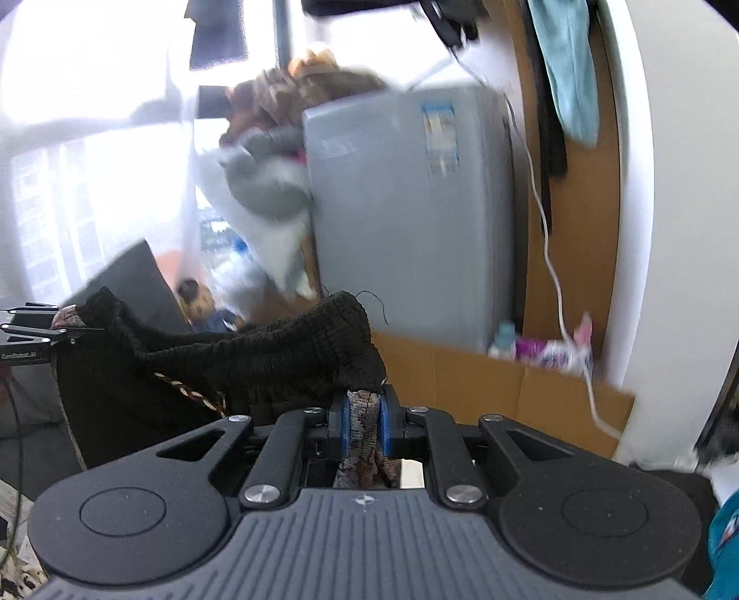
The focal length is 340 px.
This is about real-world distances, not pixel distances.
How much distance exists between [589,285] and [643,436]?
1.393ft

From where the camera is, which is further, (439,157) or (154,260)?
(154,260)

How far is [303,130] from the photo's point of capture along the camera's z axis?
0.861 metres

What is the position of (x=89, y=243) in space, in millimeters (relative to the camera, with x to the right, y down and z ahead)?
(-754, -189, 703)

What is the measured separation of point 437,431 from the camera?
8.4cm

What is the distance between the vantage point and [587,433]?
549 mm

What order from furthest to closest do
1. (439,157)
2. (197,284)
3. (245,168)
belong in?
(197,284), (245,168), (439,157)

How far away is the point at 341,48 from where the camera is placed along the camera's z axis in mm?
1037

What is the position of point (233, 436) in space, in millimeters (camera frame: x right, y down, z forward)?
(-32, 30, 76)

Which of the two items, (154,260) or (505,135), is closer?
(505,135)

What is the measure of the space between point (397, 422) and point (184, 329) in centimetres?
91.0

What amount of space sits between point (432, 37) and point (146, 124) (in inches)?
36.62

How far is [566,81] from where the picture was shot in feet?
1.687

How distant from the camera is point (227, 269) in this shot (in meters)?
0.956

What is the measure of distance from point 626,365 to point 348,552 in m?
0.652

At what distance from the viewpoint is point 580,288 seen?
777mm

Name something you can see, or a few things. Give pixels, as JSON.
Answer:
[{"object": "white cable", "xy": [547, 249]}]

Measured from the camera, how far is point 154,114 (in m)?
0.751
